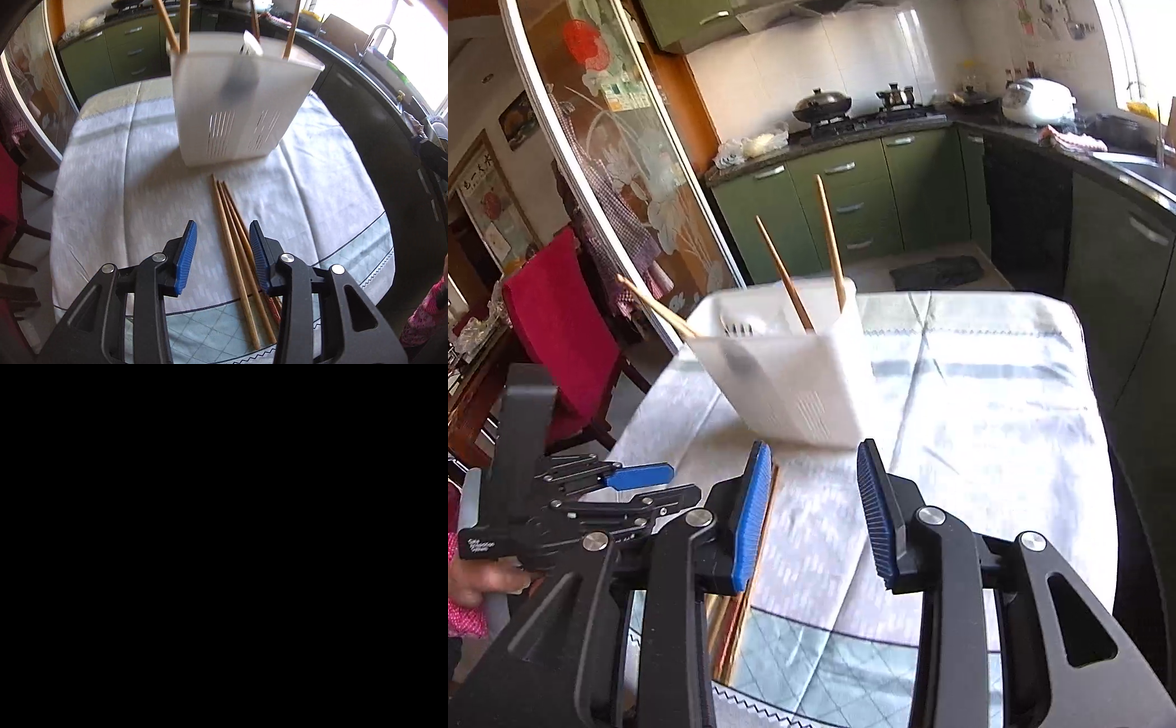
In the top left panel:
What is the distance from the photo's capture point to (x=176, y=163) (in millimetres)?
233

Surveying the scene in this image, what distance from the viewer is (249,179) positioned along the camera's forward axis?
0.769 feet

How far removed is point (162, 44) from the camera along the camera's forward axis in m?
1.12

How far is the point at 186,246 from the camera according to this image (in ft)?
0.29

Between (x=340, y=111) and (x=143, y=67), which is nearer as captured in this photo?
(x=340, y=111)

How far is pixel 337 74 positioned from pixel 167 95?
0.79 m

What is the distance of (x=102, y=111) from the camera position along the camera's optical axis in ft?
0.88

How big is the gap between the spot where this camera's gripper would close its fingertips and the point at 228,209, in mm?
80

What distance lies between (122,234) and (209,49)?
22.8 centimetres

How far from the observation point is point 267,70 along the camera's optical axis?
11.4cm

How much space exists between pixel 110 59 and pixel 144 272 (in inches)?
65.66

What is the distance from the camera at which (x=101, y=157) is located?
0.727 ft

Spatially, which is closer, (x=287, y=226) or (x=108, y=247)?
(x=108, y=247)

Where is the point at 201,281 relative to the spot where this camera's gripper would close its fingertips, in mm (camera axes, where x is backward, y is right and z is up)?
(-39, -23, -75)

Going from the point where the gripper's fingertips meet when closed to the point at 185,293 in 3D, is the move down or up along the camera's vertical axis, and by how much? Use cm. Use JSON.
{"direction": "down", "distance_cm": 8.9}

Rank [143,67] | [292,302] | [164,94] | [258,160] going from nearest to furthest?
1. [292,302]
2. [258,160]
3. [164,94]
4. [143,67]

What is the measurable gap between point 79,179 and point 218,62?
0.25 metres

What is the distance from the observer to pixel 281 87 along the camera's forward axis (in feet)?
0.44

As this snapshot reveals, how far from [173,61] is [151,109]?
0.696 ft

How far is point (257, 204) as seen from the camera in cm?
22.0

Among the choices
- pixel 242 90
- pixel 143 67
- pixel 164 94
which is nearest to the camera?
pixel 242 90

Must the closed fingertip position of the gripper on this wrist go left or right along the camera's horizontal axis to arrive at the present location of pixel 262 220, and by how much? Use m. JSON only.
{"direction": "right", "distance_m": 0.051}

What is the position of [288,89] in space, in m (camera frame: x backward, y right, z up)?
(-0.138, 0.063, 0.089)

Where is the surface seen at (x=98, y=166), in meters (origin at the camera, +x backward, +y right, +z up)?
(-0.214, -0.190, 0.025)

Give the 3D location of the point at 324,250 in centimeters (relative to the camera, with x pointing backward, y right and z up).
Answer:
(-20.0, 14.4, -9.6)

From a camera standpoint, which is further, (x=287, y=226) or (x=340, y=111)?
(x=340, y=111)

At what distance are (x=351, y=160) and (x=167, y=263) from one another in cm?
38.0
